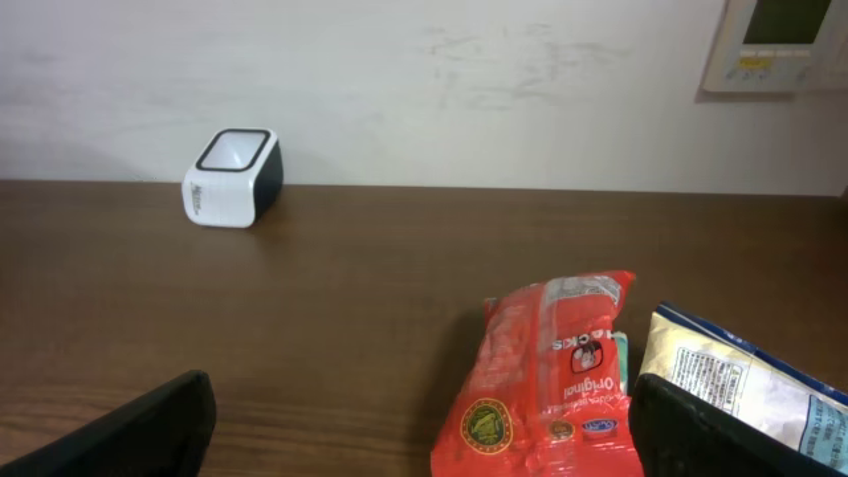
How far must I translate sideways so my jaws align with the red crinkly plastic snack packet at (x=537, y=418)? Relative to the jaws, the side-to-side position of the red crinkly plastic snack packet at (x=537, y=418) is 55 mm right.
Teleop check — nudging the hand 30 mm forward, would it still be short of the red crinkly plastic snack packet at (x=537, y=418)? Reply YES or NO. YES.
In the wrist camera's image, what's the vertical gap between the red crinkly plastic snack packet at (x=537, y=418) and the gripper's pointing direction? In the gripper's frame, the red crinkly plastic snack packet at (x=537, y=418) sits relative to its pointing line, up or down, at 92 mm down.
